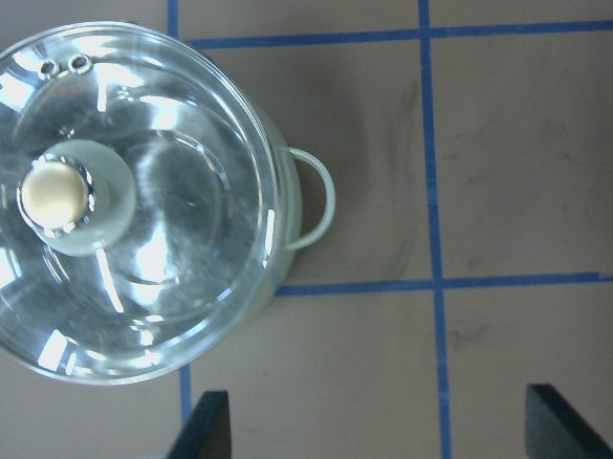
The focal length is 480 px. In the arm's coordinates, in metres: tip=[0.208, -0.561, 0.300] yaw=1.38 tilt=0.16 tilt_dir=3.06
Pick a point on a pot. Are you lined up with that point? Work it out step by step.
Pot: at (152, 210)
Spot straight below the gripper: (357, 300)
Gap right in the picture ≈ -0.164 m
Gap up in the picture ≈ 0.082 m
Picture right, in the arm's axes = (cos(yaw), sin(yaw)) = (cos(1.38), sin(1.38)) = (0.190, 0.982)
Picture up, in the arm's axes = (-sin(yaw), cos(yaw)) = (-0.982, 0.190)
Move = gap right × picture right + gap up × picture up = -0.164 × (0.190, 0.982) + 0.082 × (-0.982, 0.190) = (-0.112, -0.145) m
New position = tip + move = (0.208, -0.561) + (-0.112, -0.145) = (0.096, -0.706) m
Distance to move = √((-0.112)² + (-0.145)²) = 0.183 m
Lined up (within 0.02 m)? 0.183 ≥ 0.02, so no
